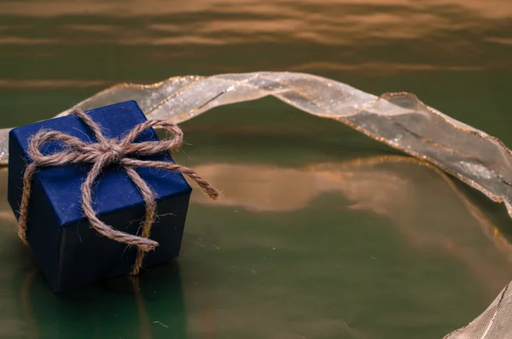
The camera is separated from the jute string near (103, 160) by 493 millimeters.
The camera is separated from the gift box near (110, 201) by 488 millimeters.
